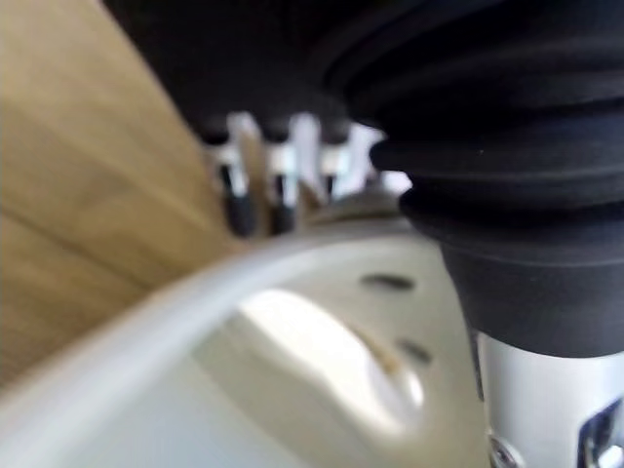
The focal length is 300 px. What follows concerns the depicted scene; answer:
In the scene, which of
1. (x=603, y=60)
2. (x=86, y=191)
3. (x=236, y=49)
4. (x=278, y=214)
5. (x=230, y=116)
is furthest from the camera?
(x=278, y=214)

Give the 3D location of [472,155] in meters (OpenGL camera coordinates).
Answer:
(0.033, 0.021, -0.065)

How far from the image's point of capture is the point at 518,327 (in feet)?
0.306

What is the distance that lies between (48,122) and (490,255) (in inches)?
7.04

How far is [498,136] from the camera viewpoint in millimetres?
63

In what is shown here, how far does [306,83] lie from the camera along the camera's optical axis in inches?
3.18

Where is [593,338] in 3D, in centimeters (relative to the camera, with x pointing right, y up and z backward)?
(7.7, -2.4, -8.5)

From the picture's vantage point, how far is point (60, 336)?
0.138 meters

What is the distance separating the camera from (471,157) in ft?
0.216

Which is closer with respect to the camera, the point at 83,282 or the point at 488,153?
the point at 488,153

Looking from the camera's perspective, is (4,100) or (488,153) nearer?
(488,153)

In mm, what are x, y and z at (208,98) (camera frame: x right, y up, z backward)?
(-33, 46, -92)

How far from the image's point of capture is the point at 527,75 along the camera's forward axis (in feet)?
0.190

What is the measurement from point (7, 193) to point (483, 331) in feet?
0.628

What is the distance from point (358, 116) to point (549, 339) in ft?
0.278

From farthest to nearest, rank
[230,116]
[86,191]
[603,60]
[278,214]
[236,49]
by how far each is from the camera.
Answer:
[278,214], [86,191], [230,116], [236,49], [603,60]

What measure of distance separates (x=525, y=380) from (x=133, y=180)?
0.190m

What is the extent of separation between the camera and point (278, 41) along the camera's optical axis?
0.227 feet

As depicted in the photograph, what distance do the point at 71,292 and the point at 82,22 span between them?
123 mm

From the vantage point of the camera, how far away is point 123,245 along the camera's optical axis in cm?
15.5

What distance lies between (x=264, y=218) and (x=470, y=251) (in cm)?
14.5

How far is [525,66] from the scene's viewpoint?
0.187 ft

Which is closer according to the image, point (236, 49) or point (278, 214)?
point (236, 49)
